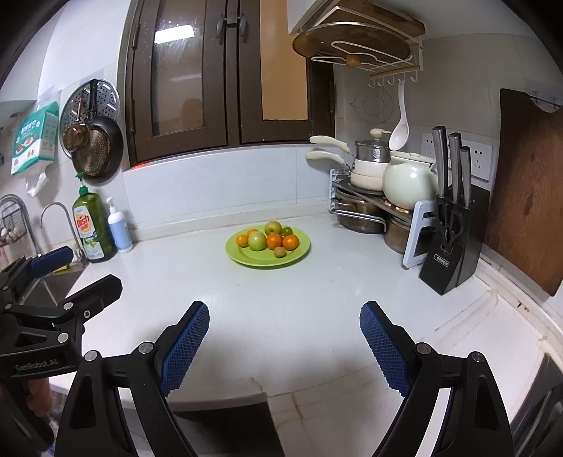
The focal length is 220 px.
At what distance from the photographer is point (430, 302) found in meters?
0.359

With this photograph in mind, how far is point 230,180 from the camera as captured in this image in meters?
0.663

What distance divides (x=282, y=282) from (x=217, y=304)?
0.140 meters

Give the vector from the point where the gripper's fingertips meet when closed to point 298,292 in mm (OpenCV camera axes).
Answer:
(25, 64, 289)

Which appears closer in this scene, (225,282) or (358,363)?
(358,363)

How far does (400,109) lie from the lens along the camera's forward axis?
1.518 ft

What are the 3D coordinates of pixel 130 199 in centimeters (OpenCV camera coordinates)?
(-51.9, -14.0, 58.3)

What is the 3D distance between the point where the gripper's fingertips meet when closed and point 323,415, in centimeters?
19.8

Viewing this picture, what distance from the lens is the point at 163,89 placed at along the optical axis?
0.518 meters

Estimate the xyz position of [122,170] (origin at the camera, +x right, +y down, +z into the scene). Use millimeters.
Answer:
(-533, -235, 538)

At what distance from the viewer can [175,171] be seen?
0.597 m

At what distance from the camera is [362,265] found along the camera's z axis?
49.4 centimetres

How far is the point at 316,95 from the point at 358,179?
0.372 meters

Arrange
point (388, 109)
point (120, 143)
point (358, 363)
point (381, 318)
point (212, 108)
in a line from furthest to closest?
point (212, 108) > point (388, 109) > point (120, 143) > point (358, 363) > point (381, 318)

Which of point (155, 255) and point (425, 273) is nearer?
point (425, 273)

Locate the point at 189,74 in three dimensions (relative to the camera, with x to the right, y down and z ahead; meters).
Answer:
(-0.326, -0.570, 0.522)

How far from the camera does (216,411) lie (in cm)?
21.6

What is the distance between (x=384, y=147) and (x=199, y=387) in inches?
27.20

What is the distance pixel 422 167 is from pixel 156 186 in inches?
29.49

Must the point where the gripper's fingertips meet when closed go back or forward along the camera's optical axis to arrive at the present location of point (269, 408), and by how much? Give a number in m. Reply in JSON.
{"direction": "forward", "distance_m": 0.084}

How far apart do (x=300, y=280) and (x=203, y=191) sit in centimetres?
43.1

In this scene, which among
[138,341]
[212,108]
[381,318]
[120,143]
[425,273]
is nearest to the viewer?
[381,318]

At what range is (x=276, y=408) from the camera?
213 mm

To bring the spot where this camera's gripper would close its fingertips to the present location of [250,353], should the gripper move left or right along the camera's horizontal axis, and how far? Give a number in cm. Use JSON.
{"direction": "left", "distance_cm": 5.4}

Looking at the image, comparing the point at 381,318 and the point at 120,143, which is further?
the point at 120,143

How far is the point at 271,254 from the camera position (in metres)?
0.541

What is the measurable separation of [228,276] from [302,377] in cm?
28.1
